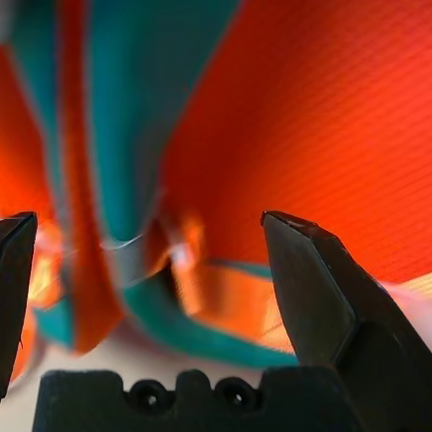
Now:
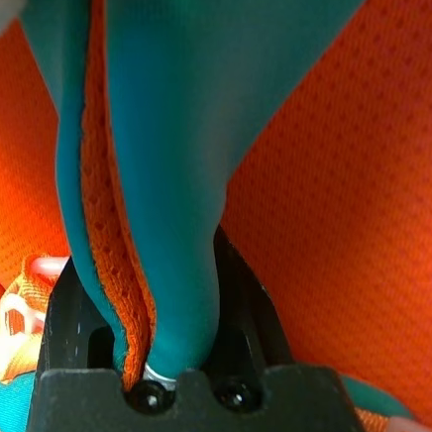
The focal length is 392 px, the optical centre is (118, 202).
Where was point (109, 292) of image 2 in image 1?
moved
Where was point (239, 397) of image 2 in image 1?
on the gripper
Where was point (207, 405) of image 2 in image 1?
on the gripper
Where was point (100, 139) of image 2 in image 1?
moved
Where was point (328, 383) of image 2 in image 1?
on the gripper
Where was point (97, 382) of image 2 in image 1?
on the gripper
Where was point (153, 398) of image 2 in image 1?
on the gripper
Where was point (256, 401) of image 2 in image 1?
on the gripper
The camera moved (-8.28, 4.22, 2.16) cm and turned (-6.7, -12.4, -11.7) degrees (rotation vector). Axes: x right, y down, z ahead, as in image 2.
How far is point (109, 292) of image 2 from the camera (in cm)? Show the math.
Match in image 1: it moved, so can't triangulate
Estimated depth ≈ 7.3 cm
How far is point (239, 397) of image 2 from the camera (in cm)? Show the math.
Match in image 1: it moves with the camera, so can't triangulate
Estimated depth ≈ 6.3 cm
